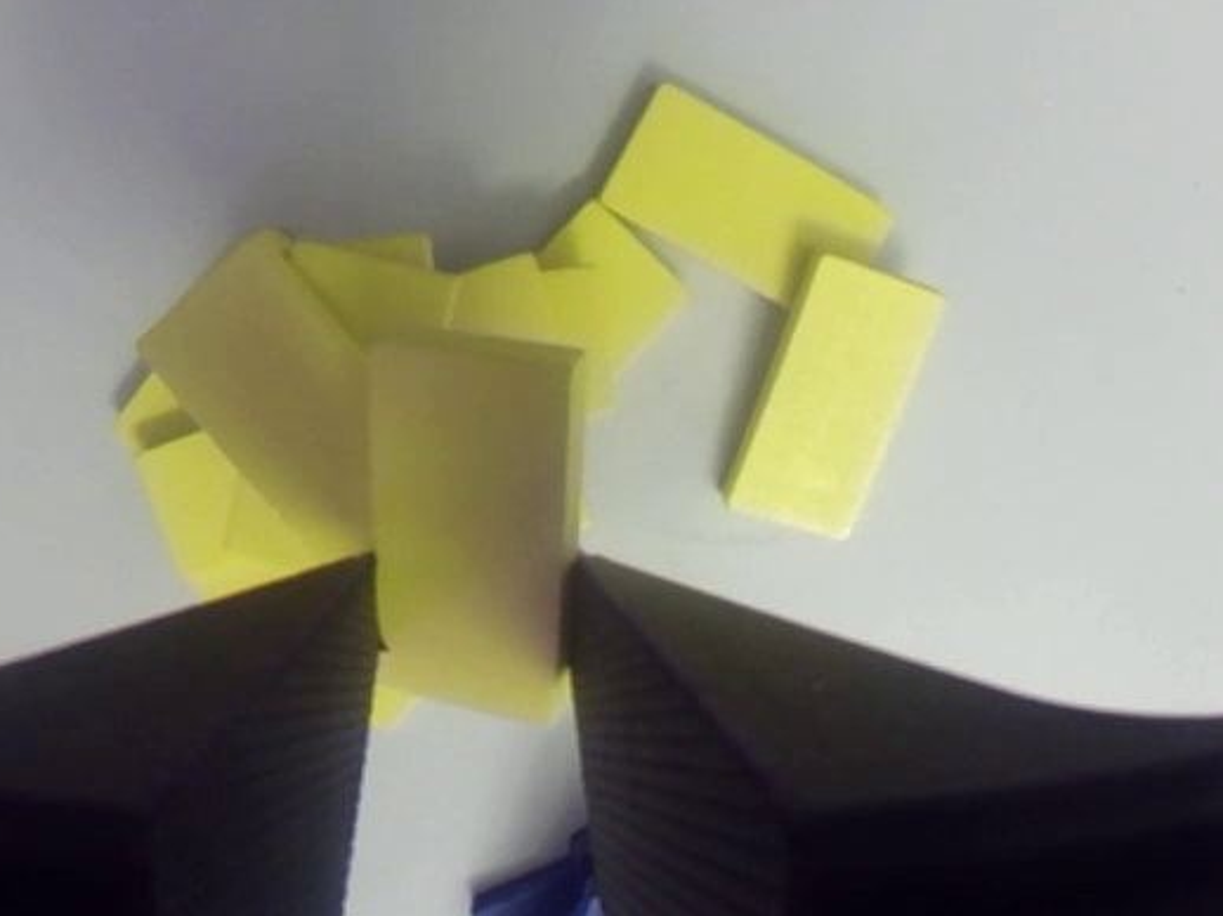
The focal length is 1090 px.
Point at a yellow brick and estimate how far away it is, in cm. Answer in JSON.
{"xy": [461, 473], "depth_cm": 12.3}
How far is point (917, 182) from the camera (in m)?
0.16
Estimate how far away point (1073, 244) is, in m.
0.16
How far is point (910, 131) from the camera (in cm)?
16.3
